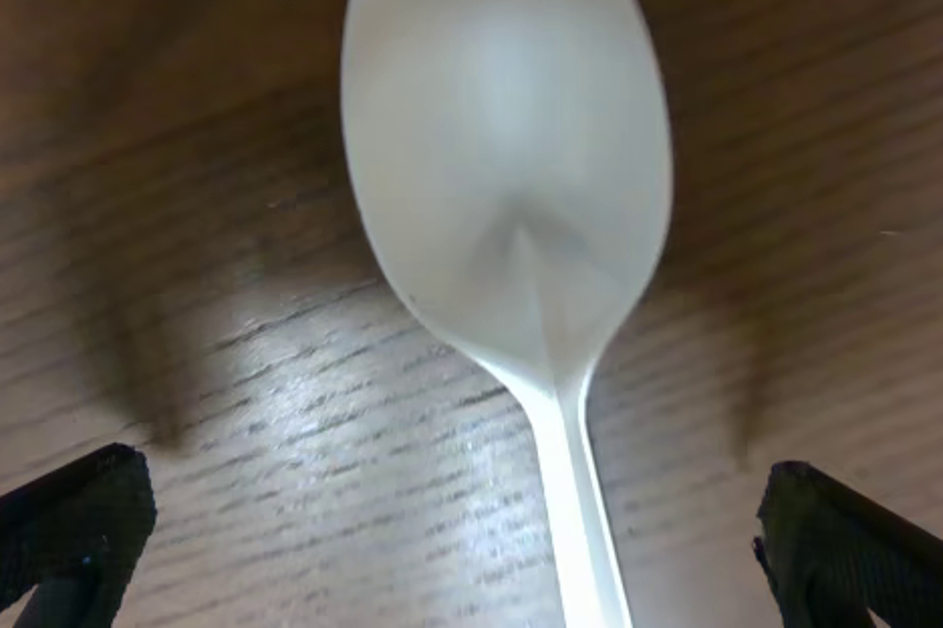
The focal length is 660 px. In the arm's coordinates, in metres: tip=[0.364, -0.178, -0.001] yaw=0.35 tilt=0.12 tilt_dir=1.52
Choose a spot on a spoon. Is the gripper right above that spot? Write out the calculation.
Spoon: pixel (508, 145)
Where the gripper would land: (447, 466)
Error right in the picture ≈ 0.007 m
Error up in the picture ≈ 0.052 m
Picture right, in the arm's axes = (cos(yaw), sin(yaw)) = (cos(0.35), sin(0.35)) = (0.939, 0.343)
Picture up, in the arm's axes = (-sin(yaw), cos(yaw)) = (-0.343, 0.939)
Move = error right × picture right + error up × picture up = 0.007 × (0.939, 0.343) + 0.052 × (-0.343, 0.939) = (-0.011, 0.051) m
New position = tip + move = (0.364, -0.178) + (-0.011, 0.051) = (0.353, -0.127) m
Distance to move = √((-0.011)² + 0.051²) = 0.052 m
Lined up (within 0.02 m)? 0.052 ≥ 0.02, so no
